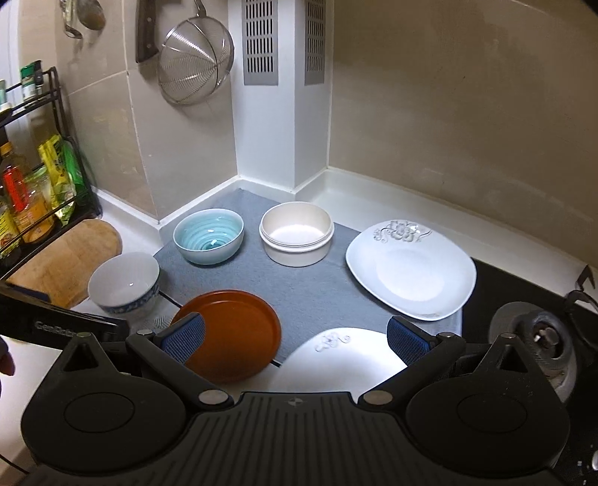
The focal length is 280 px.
Query: Tell me how far it is between point x=298, y=326 and the wooden cutting board at pixel x=64, y=262. Measure in meters. No need to be exact.
Result: Approx. 0.44 meters.
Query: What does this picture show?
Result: A black gripper is held over a kitchen counter with several bowls and plates, some of them on a grey mat, with condiments and hanging utensils nearby.
Query: how far apart point x=398, y=64 and point x=149, y=239
Measure in meters. No need to be exact.
Result: Approx. 0.62 meters.
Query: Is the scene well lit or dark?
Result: Fairly well lit
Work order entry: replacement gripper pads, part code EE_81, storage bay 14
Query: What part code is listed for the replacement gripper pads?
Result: The part code listed is EE_81.
Query: Please give distance of point x=162, y=364 from the grey mat at pixel x=307, y=284. Measure in meters. No need to be exact.
Result: Approx. 0.35 meters.
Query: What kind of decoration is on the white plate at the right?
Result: It has a grey floral design near its rim.
